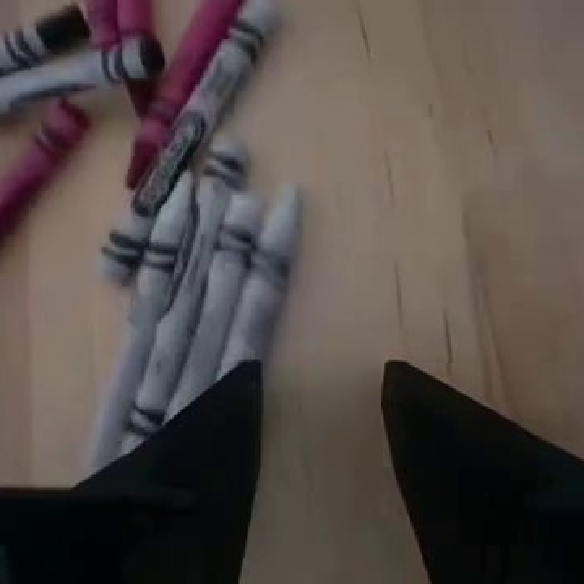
1. The silver-white crayon at pixel x=229, y=70 left of the hand?
Yep
2. which way do i move the gripper sideways to get away from the silver-grey crayon at pixel x=257, y=313?
Right
3. Which direction on screen, down or up, brings the silver-white crayon at pixel x=229, y=70 to the silver-grey crayon at pixel x=257, y=313?
Down
